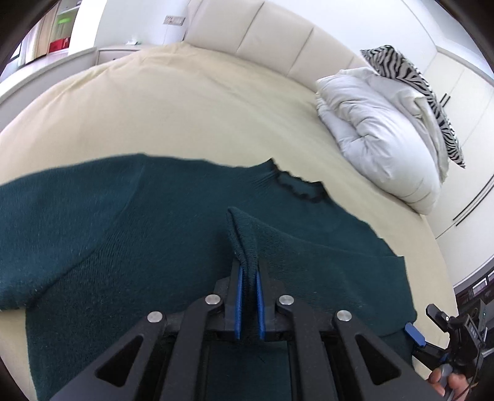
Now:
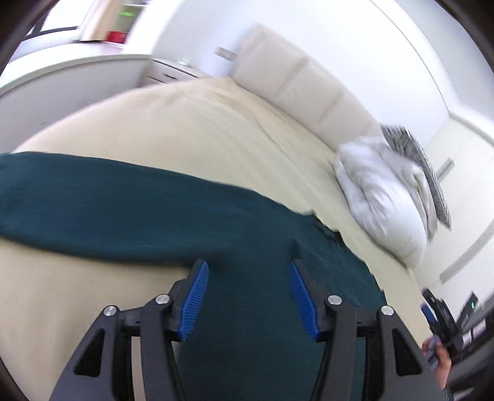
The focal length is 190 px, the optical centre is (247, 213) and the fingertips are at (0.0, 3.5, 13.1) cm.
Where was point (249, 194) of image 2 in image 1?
[129, 162]
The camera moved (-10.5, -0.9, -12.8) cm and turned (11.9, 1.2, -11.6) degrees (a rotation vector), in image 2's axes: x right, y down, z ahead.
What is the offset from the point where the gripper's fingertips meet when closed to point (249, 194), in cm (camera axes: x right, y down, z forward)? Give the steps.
Match in image 1: (129, 162)
Lens distortion: too large to triangulate
Depth ≈ 30.0 cm
Right of the camera = (x − centre x) × depth ÷ focal length = (249 − 247) × 30.0 ÷ 190 = 0.3 cm
Down from the camera = (y − centre y) × depth ÷ focal length = (194 − 213) × 30.0 ÷ 190 = -3.0 cm
Offset = (right, down, depth) − fingertips = (0.3, -3.0, 30.0) − (0.0, 3.5, 13.1) = (0.3, -6.5, 16.9) cm
Between the fingers? no
